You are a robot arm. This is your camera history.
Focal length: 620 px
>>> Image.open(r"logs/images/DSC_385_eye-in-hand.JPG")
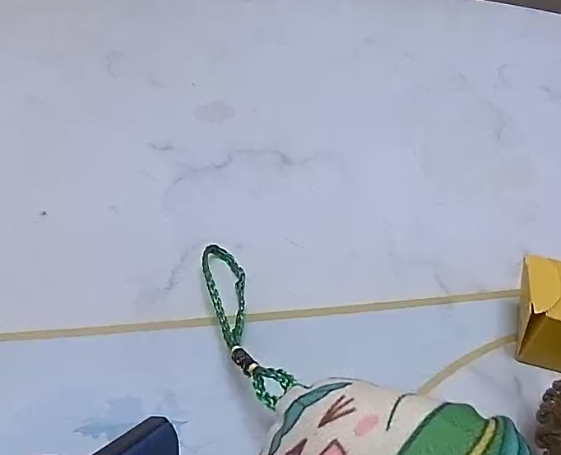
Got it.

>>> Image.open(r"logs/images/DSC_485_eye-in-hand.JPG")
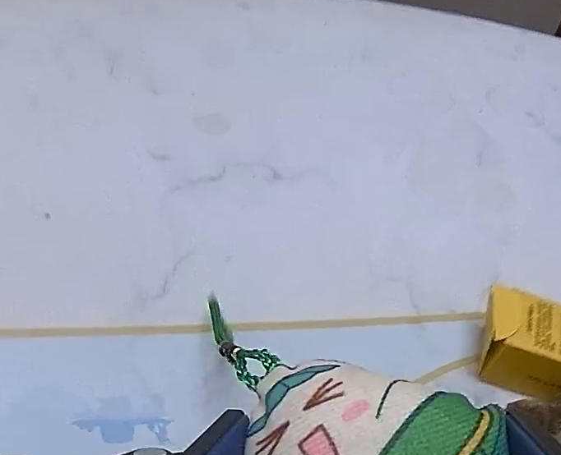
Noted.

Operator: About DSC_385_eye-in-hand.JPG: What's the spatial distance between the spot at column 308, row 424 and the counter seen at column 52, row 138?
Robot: 210 millimetres.
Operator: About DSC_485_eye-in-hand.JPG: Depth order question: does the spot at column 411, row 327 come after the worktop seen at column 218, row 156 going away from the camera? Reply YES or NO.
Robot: NO.
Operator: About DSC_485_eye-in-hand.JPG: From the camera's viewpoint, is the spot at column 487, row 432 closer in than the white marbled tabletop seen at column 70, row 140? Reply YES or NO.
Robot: YES.
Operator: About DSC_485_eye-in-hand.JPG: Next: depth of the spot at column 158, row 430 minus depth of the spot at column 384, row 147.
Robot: -131 millimetres.
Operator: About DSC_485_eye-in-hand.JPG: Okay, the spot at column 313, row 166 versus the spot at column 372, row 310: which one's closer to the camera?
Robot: The spot at column 372, row 310.
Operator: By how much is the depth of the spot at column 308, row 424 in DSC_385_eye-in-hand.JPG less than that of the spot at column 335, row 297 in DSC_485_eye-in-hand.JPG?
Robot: 109 millimetres.
